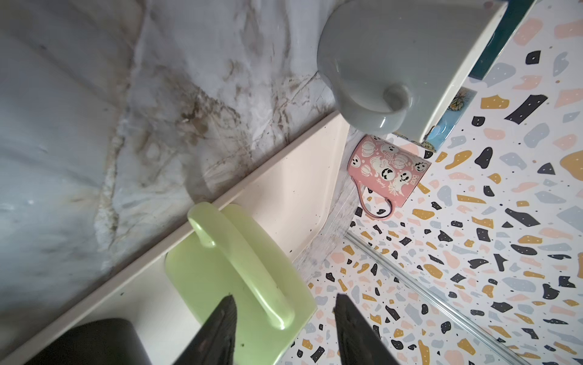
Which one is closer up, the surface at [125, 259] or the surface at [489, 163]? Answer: the surface at [125, 259]
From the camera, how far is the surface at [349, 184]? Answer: 496 millimeters
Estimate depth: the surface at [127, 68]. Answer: 88 millimeters
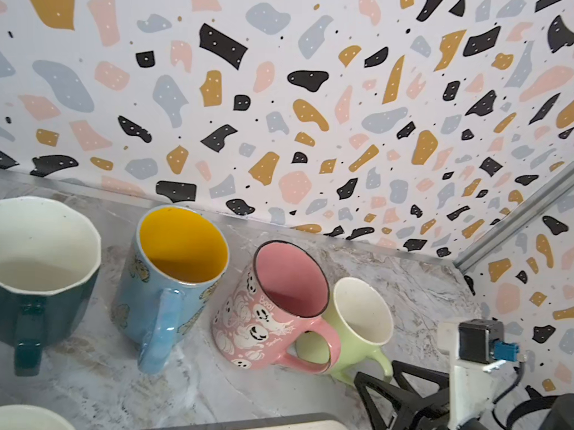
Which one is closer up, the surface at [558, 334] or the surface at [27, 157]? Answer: the surface at [27, 157]
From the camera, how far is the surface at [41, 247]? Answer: 296 millimeters
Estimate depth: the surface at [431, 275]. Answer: 746 millimeters
